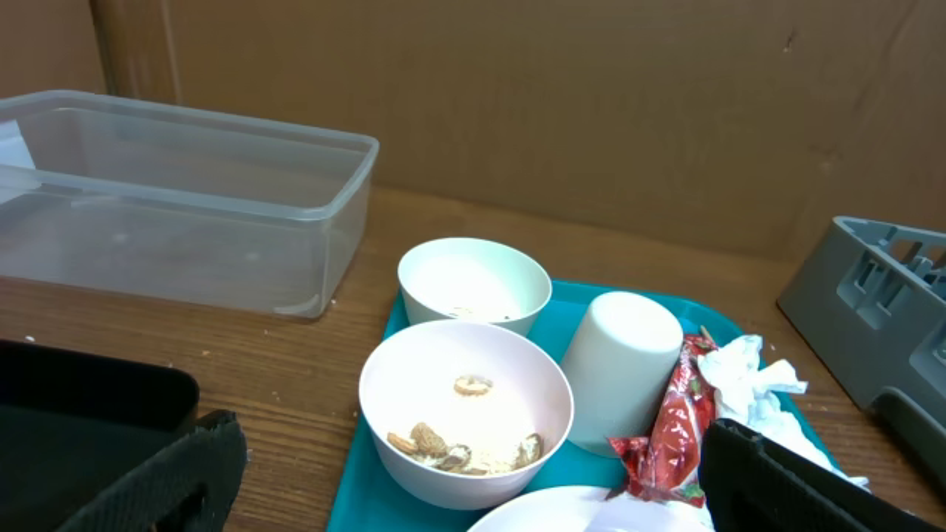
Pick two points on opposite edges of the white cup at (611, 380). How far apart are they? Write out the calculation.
Real size ≈ 10.1 cm
Endpoints: (585, 448), (644, 298)
Apparent size = √((644 − 585)² + (448 − 298)²) = 161 px
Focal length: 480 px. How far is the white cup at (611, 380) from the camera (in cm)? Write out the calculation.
Distance from the camera = focal length × real size ÷ apparent size = 480 × 10.1 ÷ 161 = 30.1 cm
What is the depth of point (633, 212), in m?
0.603
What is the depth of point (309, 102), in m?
0.580
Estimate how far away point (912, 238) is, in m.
0.467
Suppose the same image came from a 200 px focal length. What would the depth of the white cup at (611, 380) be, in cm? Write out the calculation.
Distance from the camera = focal length × real size ÷ apparent size = 200 × 10.1 ÷ 161 = 12.5 cm
